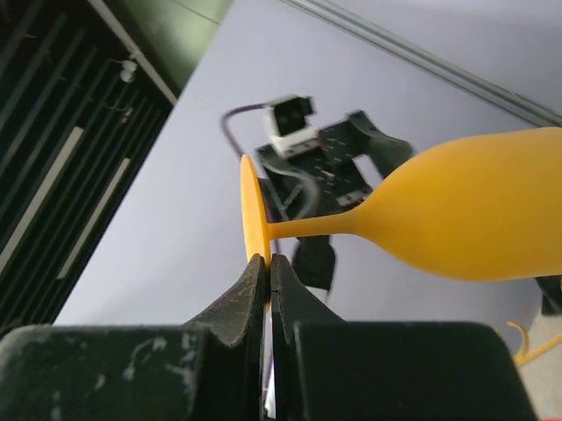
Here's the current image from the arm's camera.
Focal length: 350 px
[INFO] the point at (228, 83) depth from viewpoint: 31.9 inches.
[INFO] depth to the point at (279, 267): 4.8 inches.
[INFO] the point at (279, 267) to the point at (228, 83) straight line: 30.4 inches.
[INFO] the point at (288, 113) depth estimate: 15.9 inches.
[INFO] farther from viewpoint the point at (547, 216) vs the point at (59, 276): The point at (59, 276).
